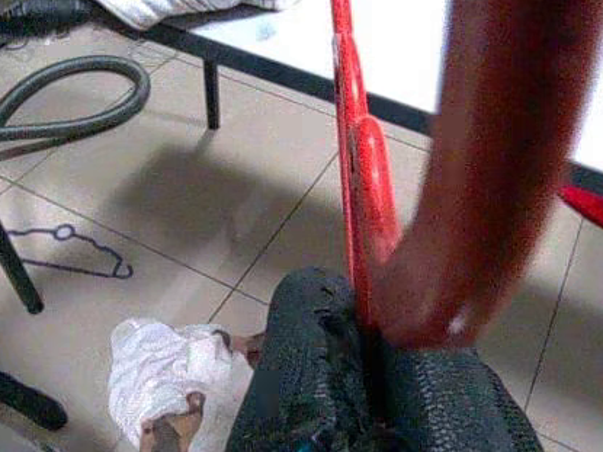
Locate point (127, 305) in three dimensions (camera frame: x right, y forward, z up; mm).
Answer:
(-307, 1037, -143)

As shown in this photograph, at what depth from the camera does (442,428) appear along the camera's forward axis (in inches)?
2.32

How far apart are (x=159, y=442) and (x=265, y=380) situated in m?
0.877

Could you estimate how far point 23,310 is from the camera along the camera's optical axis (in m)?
1.037

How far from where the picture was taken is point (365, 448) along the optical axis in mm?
60

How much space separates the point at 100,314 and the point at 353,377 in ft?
3.395

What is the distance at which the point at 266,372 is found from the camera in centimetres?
6.8

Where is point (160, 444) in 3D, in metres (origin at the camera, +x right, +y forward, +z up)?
(-0.209, 0.861, -0.325)

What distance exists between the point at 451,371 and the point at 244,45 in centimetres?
32.7

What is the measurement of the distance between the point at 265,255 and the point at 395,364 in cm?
103.8

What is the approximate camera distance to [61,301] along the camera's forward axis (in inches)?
41.18

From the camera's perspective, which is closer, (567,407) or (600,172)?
(600,172)

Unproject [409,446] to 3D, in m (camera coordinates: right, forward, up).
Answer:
(0.011, 0.059, -0.023)

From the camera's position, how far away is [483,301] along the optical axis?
6.1cm

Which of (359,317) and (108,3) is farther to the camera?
(108,3)

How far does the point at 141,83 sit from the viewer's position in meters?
1.396

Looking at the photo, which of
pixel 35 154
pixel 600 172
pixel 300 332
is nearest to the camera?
pixel 300 332

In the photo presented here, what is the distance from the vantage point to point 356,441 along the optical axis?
60 millimetres

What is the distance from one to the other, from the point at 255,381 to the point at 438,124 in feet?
0.119

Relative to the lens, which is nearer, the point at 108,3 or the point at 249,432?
the point at 249,432

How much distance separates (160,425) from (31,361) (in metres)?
0.264

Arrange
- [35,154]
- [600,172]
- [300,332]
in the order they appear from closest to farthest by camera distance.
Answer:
1. [300,332]
2. [600,172]
3. [35,154]

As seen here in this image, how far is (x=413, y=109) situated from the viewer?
336mm
